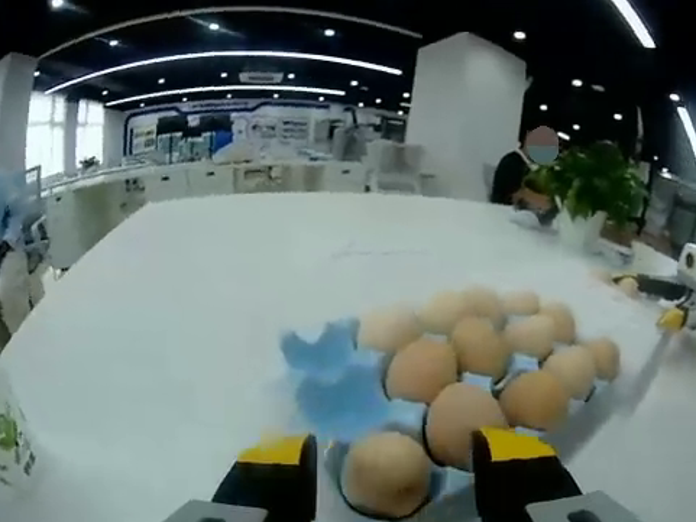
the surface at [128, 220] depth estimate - 65.0 cm
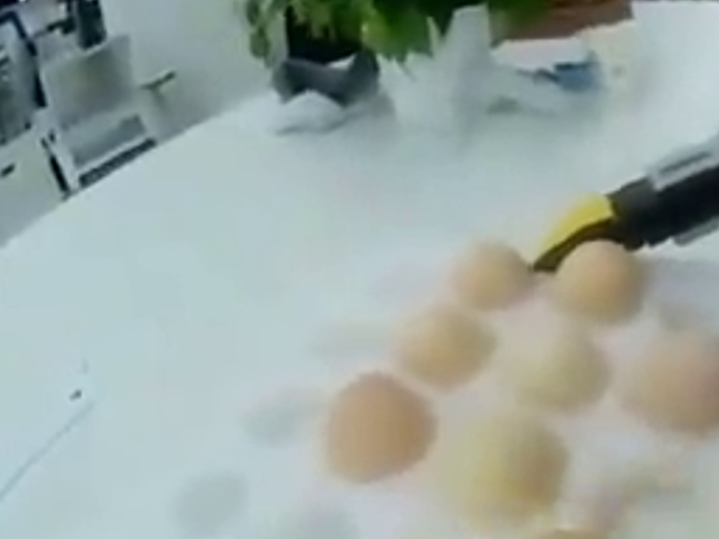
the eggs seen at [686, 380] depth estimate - 17.5 cm
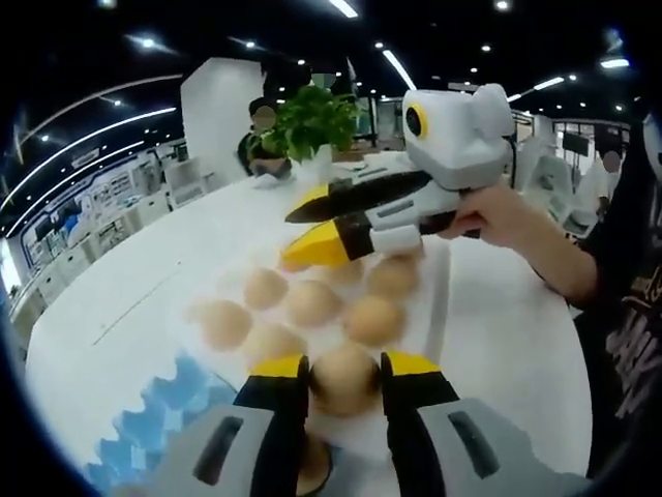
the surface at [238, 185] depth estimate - 99.0 cm
